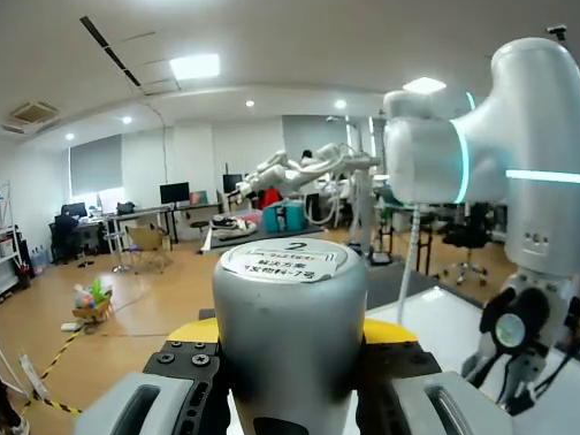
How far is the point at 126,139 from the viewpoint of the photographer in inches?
161.53

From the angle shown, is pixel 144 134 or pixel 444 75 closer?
pixel 444 75

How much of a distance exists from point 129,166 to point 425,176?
539.8 centimetres

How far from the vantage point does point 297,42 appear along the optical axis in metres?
2.262

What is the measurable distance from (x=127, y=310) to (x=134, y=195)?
124.29 inches

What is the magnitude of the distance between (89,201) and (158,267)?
2848 mm

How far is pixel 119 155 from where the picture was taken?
13.590 feet

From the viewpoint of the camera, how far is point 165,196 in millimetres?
4102

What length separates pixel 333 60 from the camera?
2751 mm

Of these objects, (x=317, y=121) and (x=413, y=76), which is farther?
(x=317, y=121)

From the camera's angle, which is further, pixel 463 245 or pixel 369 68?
pixel 369 68

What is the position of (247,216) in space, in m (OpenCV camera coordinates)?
(-0.312, -0.004, 1.797)

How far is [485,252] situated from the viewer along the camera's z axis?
2.460 m

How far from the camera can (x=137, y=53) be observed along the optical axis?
70.08 inches

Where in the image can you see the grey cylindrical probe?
[289, 323]

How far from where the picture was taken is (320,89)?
3.699 m

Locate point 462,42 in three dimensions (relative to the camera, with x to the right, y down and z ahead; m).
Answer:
(1.979, -2.048, 1.724)

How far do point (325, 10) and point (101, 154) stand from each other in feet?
16.509
